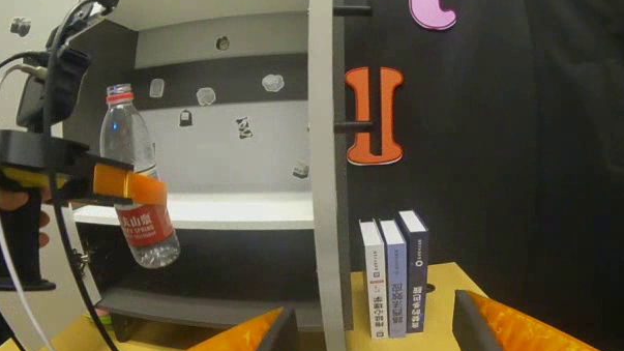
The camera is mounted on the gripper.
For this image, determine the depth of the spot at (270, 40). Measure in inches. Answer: It's roughly 29.6 in from the lens.
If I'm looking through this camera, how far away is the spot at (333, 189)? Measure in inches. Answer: Approximately 8.6 in.
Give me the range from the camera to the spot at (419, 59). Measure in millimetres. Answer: The camera is 920 mm from the spot at (419, 59).
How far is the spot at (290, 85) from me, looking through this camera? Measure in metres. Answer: 0.770 m or so.
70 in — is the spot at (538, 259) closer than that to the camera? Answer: yes
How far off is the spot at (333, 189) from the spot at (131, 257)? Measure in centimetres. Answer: 73.4 cm or so.
